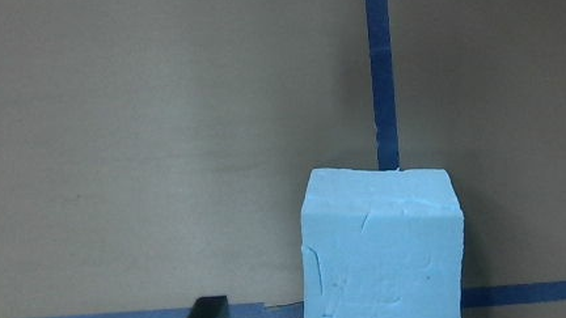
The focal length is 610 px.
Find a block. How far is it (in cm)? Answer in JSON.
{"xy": [381, 230], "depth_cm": 22.3}
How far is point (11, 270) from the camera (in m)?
0.289
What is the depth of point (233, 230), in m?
0.286
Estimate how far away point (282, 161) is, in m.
0.282
